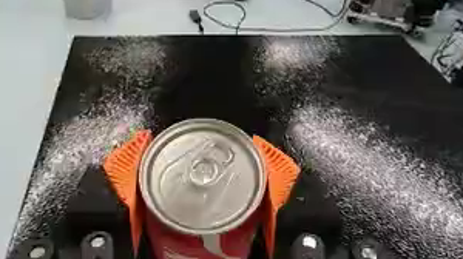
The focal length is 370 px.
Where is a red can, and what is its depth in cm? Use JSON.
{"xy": [202, 170], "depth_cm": 17.2}
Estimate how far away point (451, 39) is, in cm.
154.3
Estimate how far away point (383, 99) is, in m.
0.428
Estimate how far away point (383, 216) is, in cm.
30.5
